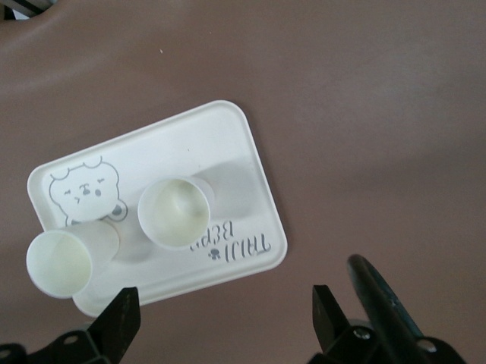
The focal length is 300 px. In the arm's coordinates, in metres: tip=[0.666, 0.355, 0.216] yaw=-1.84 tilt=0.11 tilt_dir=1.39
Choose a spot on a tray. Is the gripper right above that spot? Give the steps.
Tray: at (255, 164)
Where the gripper would land: (253, 208)
Gap right in the picture ≈ 0.004 m
Gap up in the picture ≈ 0.057 m
Picture right, in the arm's axes = (cos(yaw), sin(yaw)) = (cos(-1.84), sin(-1.84)) = (-0.266, -0.964)
Picture up, in the arm's axes = (-sin(yaw), cos(yaw)) = (0.964, -0.266)
Move = gap right · picture right + gap up · picture up = 0.004 · (-0.266, -0.964) + 0.057 · (0.964, -0.266) = (0.054, -0.019) m
New position = tip + move = (0.666, 0.355) + (0.054, -0.019) = (0.720, 0.336) m
Distance to move = √(0.054² + (-0.019)²) = 0.057 m
Lined up (within 0.02 m)? 0.057 ≥ 0.02, so no
